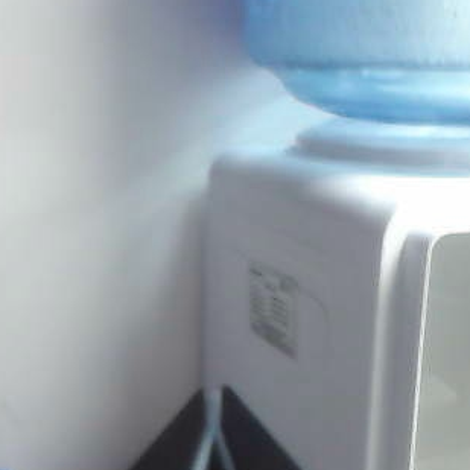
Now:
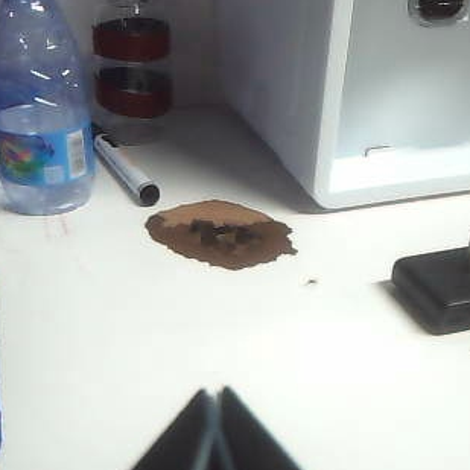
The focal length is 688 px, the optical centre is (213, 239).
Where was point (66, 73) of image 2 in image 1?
out of view
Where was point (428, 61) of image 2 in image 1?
out of view
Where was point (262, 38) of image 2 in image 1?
out of view
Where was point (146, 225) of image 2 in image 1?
out of view
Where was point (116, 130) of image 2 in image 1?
out of view
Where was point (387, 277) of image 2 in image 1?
out of view
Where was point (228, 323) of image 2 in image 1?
out of view
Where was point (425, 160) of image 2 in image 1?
out of view
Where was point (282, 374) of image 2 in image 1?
out of view
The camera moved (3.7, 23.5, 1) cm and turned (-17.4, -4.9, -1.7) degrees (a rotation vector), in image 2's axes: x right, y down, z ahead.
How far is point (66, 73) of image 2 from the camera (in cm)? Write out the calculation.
Same point in image 1: out of view, so can't triangulate
Estimated depth ≈ 46.3 cm
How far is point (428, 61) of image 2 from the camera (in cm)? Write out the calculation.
Same point in image 1: out of view, so can't triangulate
Estimated depth ≈ 49.6 cm
